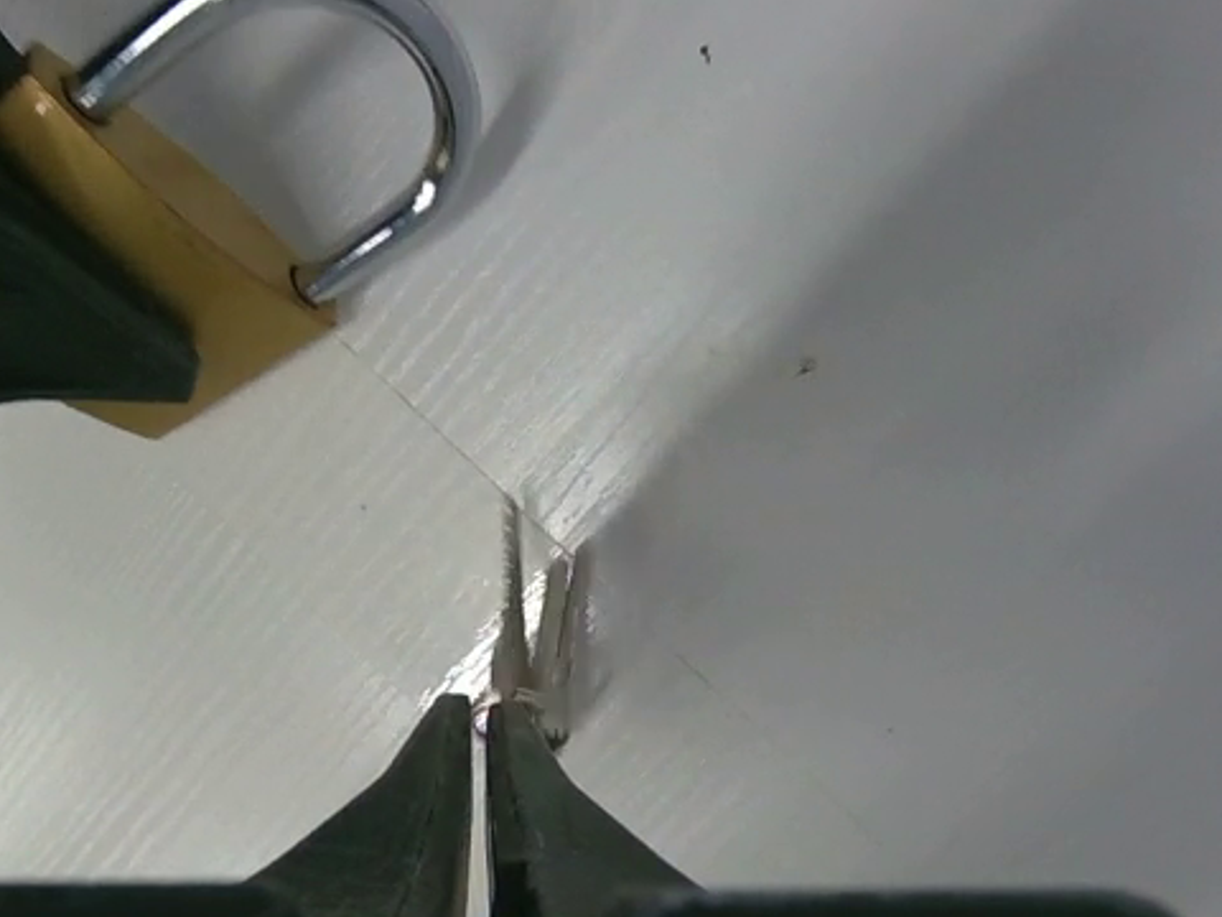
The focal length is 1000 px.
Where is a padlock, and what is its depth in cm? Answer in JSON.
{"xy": [143, 197], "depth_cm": 15.4}
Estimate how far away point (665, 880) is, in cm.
8.2
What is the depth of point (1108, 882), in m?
0.184
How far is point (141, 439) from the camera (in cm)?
21.6
